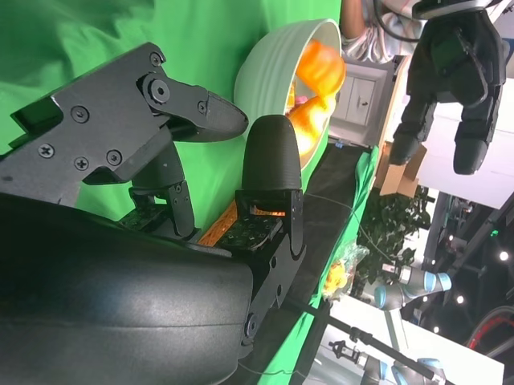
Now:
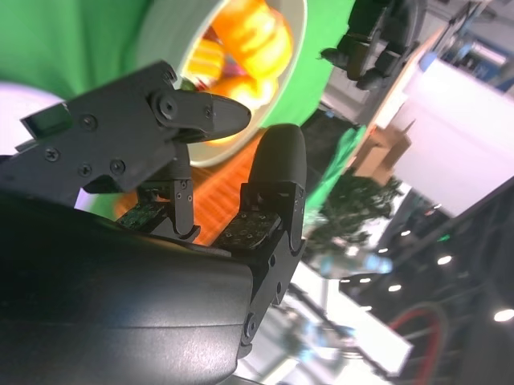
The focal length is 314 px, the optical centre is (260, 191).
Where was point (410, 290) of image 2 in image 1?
[478, 299]
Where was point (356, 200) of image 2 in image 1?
[388, 218]
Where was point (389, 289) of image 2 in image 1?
[454, 303]
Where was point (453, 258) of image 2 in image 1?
[511, 252]
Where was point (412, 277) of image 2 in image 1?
[475, 285]
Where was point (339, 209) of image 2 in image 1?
[373, 232]
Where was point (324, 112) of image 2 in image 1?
[334, 144]
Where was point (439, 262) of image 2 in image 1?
[500, 259]
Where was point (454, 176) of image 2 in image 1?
[482, 168]
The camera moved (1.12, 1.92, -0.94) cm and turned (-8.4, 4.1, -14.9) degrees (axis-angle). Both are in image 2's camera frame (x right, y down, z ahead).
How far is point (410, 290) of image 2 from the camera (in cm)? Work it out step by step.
Match in image 1: (478, 299)
Lens distortion: small
With the camera's turn undone = (478, 299) rotated by (8.4, -4.1, 14.9) degrees = (411, 291)
Parallax in x = 411 - 410 = 1 px, too small to triangulate
Depth ≈ 585.7 cm
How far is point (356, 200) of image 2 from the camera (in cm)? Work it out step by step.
Match in image 1: (388, 218)
Lens distortion: small
With the camera's turn undone = (388, 218) rotated by (8.4, -4.1, 14.9) degrees = (357, 200)
Parallax in x = 357 - 356 = 1 px, too small to triangulate
Depth ≈ 475.6 cm
